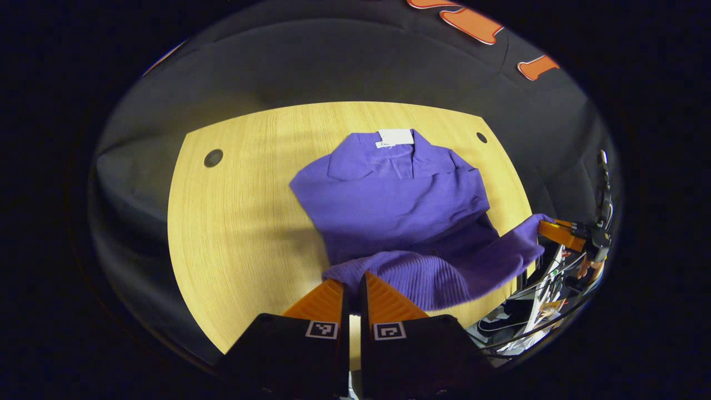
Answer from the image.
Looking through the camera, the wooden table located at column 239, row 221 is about 320 millimeters away.
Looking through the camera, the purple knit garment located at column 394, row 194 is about 378 millimeters away.
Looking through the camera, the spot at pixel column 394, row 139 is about 411 millimeters away.
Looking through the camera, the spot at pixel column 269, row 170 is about 368 millimeters away.
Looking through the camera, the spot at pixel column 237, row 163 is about 361 millimeters away.
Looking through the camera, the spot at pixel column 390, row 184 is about 386 millimeters away.
